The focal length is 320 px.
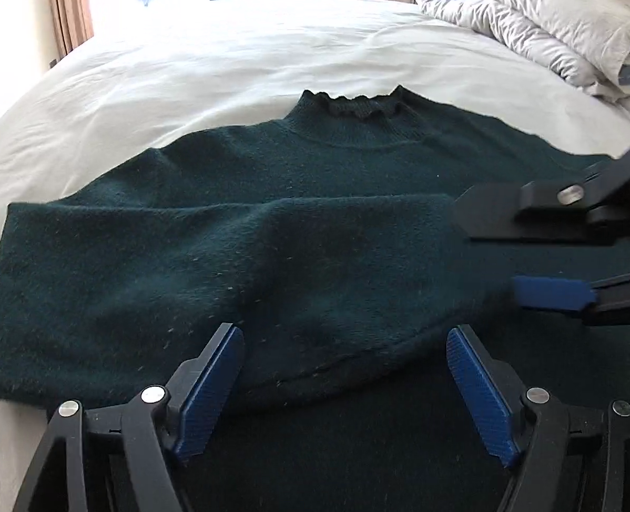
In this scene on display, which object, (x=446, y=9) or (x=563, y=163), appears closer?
(x=563, y=163)

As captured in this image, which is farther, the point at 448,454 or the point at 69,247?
the point at 69,247

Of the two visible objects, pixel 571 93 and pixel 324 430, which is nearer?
pixel 324 430

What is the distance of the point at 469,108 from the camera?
0.343 m

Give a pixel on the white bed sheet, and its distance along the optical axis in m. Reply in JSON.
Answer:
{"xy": [195, 57], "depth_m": 0.415}

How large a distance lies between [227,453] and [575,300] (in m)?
0.170

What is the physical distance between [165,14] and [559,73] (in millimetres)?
1225

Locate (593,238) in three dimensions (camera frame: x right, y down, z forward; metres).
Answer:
(0.104, -0.006, 0.091)

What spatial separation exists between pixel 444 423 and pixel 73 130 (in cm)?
42.1

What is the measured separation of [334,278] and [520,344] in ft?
0.361

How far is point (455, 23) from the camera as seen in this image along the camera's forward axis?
93.0 centimetres

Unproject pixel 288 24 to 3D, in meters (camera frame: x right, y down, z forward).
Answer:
(-0.070, -0.499, 0.583)

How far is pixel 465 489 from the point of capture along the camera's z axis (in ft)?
0.337

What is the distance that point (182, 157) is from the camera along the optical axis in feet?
0.732

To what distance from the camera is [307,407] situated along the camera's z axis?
0.129m

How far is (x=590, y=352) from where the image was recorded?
5.59 inches

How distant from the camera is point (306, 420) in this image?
0.411ft

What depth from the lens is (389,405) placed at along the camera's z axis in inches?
5.10
